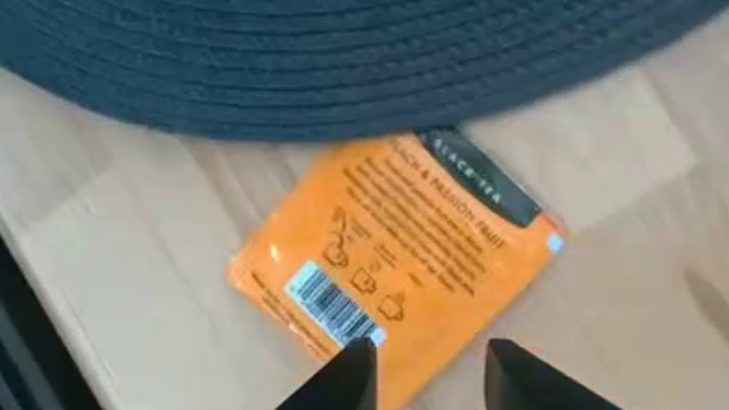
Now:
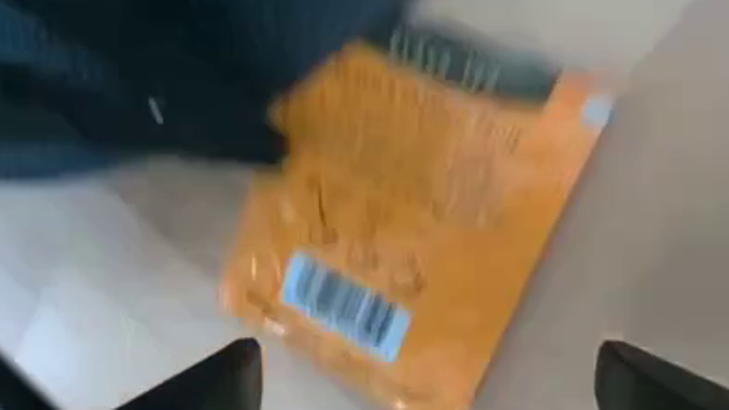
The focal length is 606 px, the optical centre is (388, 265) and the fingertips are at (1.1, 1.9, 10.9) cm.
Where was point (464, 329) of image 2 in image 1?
[420, 356]
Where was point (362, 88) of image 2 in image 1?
[403, 165]
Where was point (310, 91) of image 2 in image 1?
[363, 151]
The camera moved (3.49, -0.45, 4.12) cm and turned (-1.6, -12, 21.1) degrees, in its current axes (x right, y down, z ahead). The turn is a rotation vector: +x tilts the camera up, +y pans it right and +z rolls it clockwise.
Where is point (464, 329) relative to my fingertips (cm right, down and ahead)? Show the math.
In image 1: (420, 356)
Lens distortion: small
Without the rotation = (420, 356) rotated by (1.6, 12, -21.1) degrees = (577, 300)
Parallax in x = 577 - 464 = 113 px
Pixels from centre = 577 - 388 = 189 px
Depth = (focal length × move right - pixels from centre × move ahead) / parallax = (606 × 3.49 - 189 × 4.12) / 113 = (2114.94 - 778.68) / 113 = 1336.26 / 113 = 11.8 cm
Right of the camera = (x - centre x) × depth / focal length = (464 - 388) × 11.8 / 606 = 1.5 cm
Down from the camera = (y - centre y) × depth / focal length = (329 - 265) × 11.8 / 606 = 1.2 cm
From the fingertips = (right, down, depth) - fingertips = (1.5, 1.2, 11.8) - (1.1, 1.9, 10.9) = (0.4, -0.7, 0.9) cm
Between the fingers? maybe
